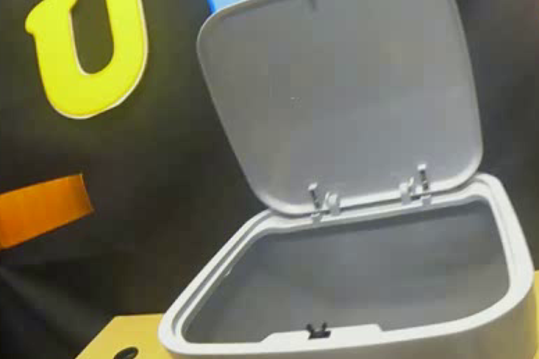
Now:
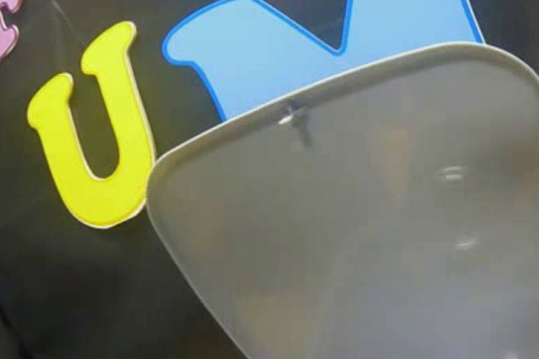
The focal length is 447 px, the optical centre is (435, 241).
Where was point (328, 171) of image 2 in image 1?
[323, 30]
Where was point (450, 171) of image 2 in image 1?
[396, 36]
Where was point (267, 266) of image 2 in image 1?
[268, 91]
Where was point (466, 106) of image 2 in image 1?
[410, 0]
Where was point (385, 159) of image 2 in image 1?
[359, 25]
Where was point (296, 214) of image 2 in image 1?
[297, 56]
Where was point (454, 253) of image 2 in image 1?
[391, 87]
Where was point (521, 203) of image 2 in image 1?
[435, 58]
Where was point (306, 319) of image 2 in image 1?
[285, 132]
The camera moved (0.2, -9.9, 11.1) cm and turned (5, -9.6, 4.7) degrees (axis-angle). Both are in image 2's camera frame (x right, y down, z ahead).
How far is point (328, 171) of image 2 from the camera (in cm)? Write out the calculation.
Match in image 1: (323, 30)
Lens distortion: too large to triangulate
Depth by eye ≈ 17.6 cm
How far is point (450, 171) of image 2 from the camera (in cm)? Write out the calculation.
Match in image 1: (396, 36)
Lens distortion: too large to triangulate
Depth by eye ≈ 17.3 cm
